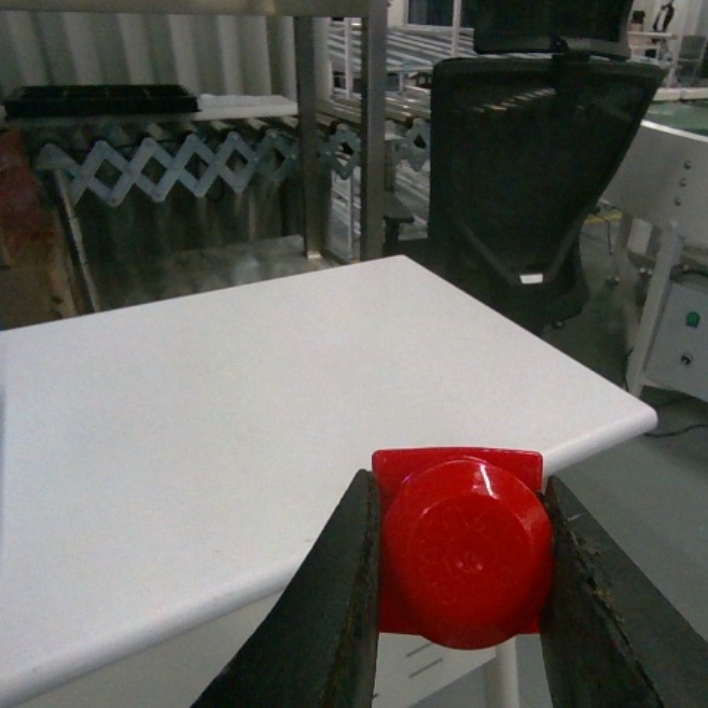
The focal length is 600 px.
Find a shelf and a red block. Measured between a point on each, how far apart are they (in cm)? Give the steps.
Shelf: at (373, 120), depth ≈ 113.8 cm
Red block: at (465, 570), depth ≈ 8.5 cm
Difference in the image plane ≈ 51.1 cm
Depth difference = 113.8 − 8.5 = 105.3 cm
Straight-line distance = √(difference in the image plane² + depth difference²) = √(51.1² + 105.3²) = 117.0 cm
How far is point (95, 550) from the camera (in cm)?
42.0
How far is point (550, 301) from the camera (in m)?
1.45
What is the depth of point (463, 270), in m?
1.39
